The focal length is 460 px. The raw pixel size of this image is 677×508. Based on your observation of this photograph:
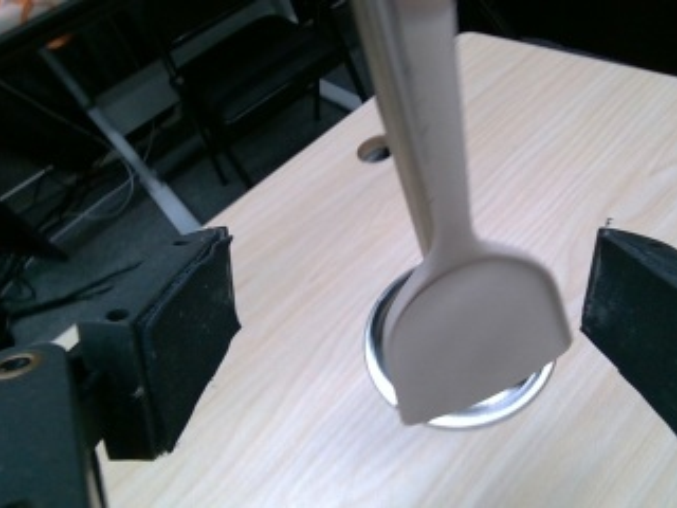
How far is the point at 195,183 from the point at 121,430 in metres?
1.72

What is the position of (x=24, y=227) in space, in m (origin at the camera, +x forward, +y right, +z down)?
(1.370, -0.889, -0.075)

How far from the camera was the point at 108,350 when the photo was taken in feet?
0.23

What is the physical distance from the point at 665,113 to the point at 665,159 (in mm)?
70

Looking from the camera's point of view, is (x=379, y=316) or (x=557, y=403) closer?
(x=557, y=403)

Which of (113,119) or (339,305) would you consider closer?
(339,305)

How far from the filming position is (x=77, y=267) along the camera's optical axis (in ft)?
5.25

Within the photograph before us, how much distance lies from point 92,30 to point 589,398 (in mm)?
1832

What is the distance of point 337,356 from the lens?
1.220 ft

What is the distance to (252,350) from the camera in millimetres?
402

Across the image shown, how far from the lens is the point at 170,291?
8.0 centimetres

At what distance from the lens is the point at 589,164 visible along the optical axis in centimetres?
41.2

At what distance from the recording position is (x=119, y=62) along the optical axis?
5.404ft

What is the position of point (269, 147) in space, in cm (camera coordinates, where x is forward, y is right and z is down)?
(170.9, -24.9, -39.3)

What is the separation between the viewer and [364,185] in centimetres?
48.9

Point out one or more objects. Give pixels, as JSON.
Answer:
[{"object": "hanging spatula", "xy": [474, 327]}]

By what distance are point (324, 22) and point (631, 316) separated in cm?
135.3
